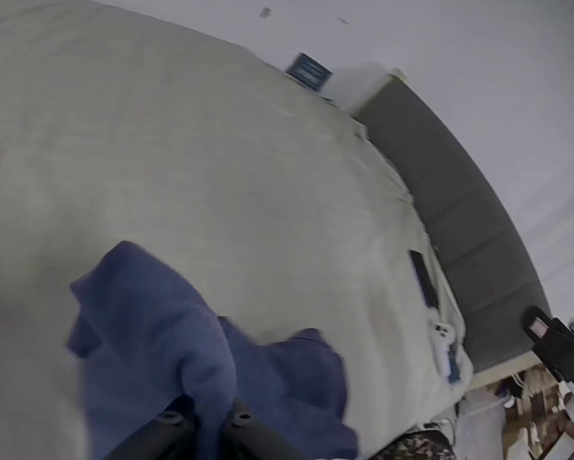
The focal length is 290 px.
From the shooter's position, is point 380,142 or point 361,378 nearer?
point 361,378

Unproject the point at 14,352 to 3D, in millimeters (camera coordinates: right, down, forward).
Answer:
(-196, 87, 133)

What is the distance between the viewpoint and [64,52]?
0.35 metres

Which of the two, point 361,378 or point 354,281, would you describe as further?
point 354,281

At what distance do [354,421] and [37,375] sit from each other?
1.271 ft

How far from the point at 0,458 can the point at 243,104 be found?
27.24 inches

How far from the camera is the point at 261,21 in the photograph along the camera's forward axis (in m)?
0.93

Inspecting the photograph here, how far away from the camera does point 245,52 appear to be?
952mm

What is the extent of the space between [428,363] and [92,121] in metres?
0.77

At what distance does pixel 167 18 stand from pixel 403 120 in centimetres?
93.5

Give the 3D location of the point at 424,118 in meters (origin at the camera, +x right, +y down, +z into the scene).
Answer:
(0.537, -0.422, 1.009)

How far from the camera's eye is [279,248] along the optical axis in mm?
414

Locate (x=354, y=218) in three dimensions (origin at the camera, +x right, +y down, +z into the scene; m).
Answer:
(0.148, -0.026, 0.638)

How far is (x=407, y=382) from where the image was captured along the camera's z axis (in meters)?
0.48

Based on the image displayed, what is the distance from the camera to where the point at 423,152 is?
3.242 ft

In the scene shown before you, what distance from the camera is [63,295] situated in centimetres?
18.5

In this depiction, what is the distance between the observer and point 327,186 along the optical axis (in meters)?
0.64

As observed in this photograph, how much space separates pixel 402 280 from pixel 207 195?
0.50 metres

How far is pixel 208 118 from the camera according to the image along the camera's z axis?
48.5 cm

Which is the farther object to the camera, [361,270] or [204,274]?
[361,270]

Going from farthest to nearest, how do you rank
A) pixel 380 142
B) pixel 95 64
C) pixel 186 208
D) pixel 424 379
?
pixel 380 142, pixel 424 379, pixel 95 64, pixel 186 208

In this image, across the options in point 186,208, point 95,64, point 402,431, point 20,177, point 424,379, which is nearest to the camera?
point 20,177

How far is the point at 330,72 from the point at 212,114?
89.9 cm
